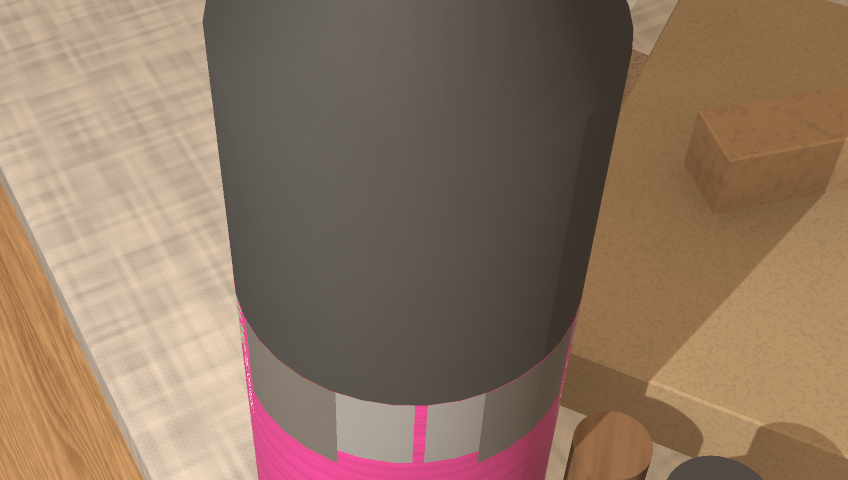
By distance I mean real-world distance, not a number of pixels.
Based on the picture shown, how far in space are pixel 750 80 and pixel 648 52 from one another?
13.1 centimetres

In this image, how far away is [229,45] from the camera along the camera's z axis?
0.784 ft

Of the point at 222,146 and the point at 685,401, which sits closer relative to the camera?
the point at 222,146

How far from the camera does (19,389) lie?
4.022 feet

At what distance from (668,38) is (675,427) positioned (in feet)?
0.573

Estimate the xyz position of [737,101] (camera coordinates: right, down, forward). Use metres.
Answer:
(0.120, -0.053, 0.478)

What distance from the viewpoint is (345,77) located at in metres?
0.224

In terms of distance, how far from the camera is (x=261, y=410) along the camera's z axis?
0.323m

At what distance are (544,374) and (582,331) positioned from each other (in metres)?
0.102

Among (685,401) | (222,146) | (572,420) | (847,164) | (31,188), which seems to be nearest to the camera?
(222,146)

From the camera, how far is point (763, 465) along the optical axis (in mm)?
394

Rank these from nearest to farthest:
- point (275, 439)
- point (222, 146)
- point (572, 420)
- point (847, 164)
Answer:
point (222, 146), point (275, 439), point (847, 164), point (572, 420)

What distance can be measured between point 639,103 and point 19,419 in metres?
0.895

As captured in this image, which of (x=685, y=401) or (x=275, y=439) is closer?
(x=275, y=439)

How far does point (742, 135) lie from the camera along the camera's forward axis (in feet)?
1.396

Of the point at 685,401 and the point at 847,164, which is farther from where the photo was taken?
the point at 847,164

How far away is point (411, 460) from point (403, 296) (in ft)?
0.207

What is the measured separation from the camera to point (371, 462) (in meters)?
0.305

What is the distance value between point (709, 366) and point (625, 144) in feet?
0.332

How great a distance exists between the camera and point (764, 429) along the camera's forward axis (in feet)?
1.252

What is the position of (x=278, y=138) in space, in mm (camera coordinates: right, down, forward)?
(-27, -19, 235)

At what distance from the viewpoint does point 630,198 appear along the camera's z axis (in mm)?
442

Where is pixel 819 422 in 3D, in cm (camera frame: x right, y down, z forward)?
(12.1, 5.6, 38.2)
